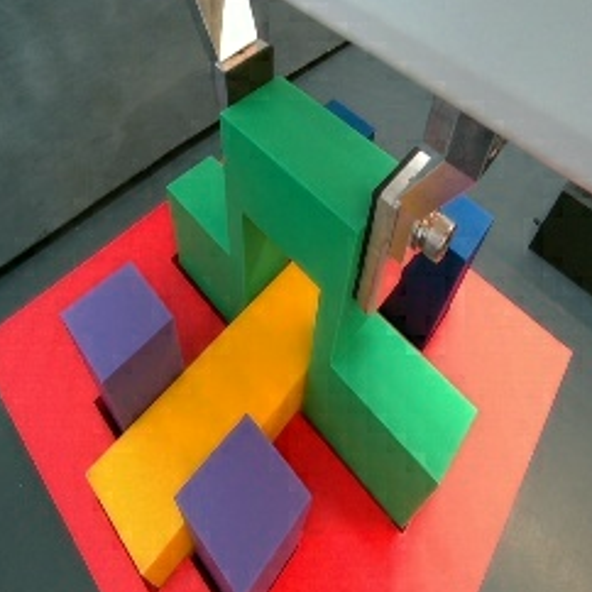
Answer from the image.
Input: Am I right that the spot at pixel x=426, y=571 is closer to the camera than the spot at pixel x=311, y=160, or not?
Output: no
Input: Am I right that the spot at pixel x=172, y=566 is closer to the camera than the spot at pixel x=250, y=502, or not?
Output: no
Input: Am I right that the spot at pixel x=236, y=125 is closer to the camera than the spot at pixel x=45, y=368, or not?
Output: yes
